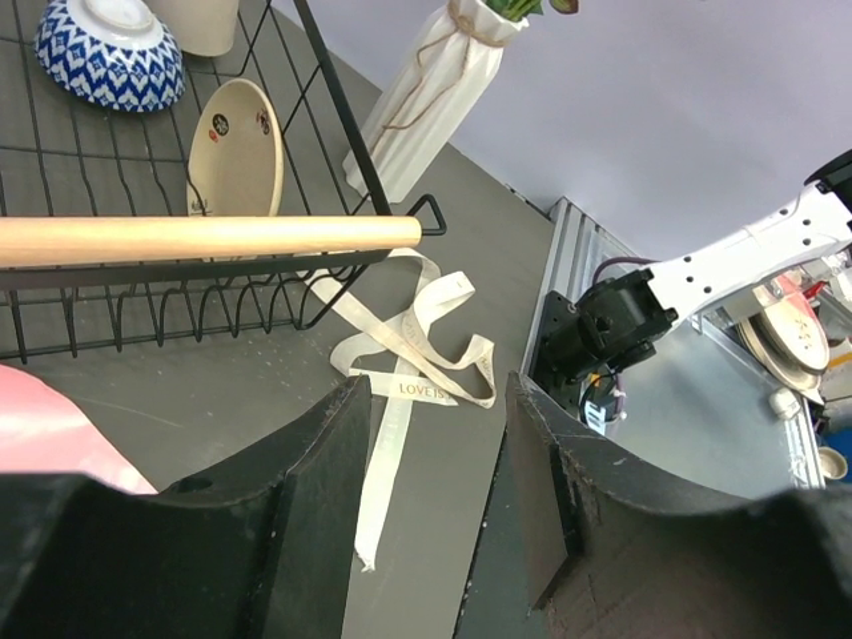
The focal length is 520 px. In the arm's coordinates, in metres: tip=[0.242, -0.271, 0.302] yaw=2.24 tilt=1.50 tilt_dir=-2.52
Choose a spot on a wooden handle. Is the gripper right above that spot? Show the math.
Wooden handle: at (31, 240)
Going straight down, the gripper lands at: (236, 557)
Offset right in the image ≈ -0.130 m
Offset up in the image ≈ 0.065 m
Image right, in the arm's axes = (cos(yaw), sin(yaw)) = (cos(2.24), sin(2.24)) = (-0.620, 0.784)
Image up, in the arm's axes = (-sin(yaw), cos(yaw)) = (-0.784, -0.620)
Move = offset right · image right + offset up · image up = -0.130 · (-0.620, 0.784) + 0.065 · (-0.784, -0.620) = (0.030, -0.142) m
Goal = tip + move = (0.242, -0.271) + (0.030, -0.142) = (0.272, -0.413) m
Distance to move = √(0.030² + (-0.142)²) = 0.145 m
Lined up (within 0.02 m)? 0.145 ≥ 0.02, so no
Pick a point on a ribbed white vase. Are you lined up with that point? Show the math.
Ribbed white vase: at (450, 65)
Going straight down, the gripper lands at: (236, 557)
Offset right in the image ≈ 0.064 m
Offset up in the image ≈ 0.374 m
Image right, in the arm's axes = (cos(yaw), sin(yaw)) = (cos(2.24), sin(2.24)) = (-0.620, 0.784)
Image up, in the arm's axes = (-sin(yaw), cos(yaw)) = (-0.784, -0.620)
Move = offset right · image right + offset up · image up = 0.064 · (-0.620, 0.784) + 0.374 · (-0.784, -0.620) = (-0.333, -0.182) m
Goal = tip + move = (0.242, -0.271) + (-0.333, -0.182) = (-0.091, -0.453) m
Distance to move = √((-0.333)² + (-0.182)²) = 0.379 m
Lined up (within 0.02 m)? 0.379 ≥ 0.02, so no
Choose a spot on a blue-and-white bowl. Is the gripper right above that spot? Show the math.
Blue-and-white bowl: at (104, 49)
Going straight down, the gripper lands at: (236, 557)
Offset right in the image ≈ -0.198 m
Offset up in the image ≈ 0.348 m
Image right, in the arm's axes = (cos(yaw), sin(yaw)) = (cos(2.24), sin(2.24)) = (-0.620, 0.784)
Image up, in the arm's axes = (-sin(yaw), cos(yaw)) = (-0.784, -0.620)
Move = offset right · image right + offset up · image up = -0.198 · (-0.620, 0.784) + 0.348 · (-0.784, -0.620) = (-0.150, -0.371) m
Goal = tip + move = (0.242, -0.271) + (-0.150, -0.371) = (0.092, -0.642) m
Distance to move = √((-0.150)² + (-0.371)²) = 0.400 m
Lined up (within 0.02 m)? 0.400 ≥ 0.02, so no
